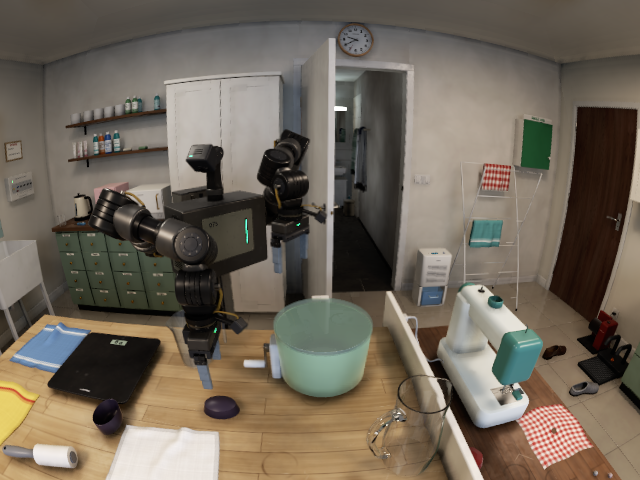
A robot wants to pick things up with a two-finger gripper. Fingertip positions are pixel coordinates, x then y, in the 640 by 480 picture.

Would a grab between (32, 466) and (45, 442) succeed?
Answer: No

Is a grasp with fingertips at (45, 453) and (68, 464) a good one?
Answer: No

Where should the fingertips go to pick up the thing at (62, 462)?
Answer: [[67, 474], [73, 444]]

